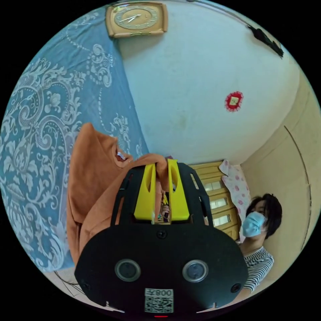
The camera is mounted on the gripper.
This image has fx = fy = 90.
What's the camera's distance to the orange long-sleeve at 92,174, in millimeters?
It's 272mm away.
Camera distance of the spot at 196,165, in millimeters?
Somewhere near 2422mm.
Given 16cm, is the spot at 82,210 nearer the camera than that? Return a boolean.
false
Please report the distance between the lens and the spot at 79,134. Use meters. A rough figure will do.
Roughly 0.22m from the viewpoint.
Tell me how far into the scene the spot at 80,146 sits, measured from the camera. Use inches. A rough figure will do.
The depth is 8in.
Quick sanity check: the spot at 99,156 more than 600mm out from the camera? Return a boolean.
false
